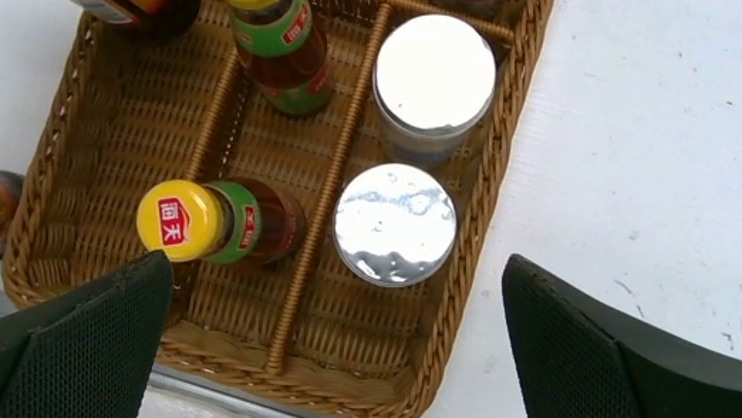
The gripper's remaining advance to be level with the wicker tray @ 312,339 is 10.0 centimeters.
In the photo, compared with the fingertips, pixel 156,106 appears higher.
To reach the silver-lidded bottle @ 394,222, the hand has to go right.
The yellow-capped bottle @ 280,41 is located 16.3 centimeters from the end effector's fingertips.
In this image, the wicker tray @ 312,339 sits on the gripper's left.
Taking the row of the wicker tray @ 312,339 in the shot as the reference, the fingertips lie above it.
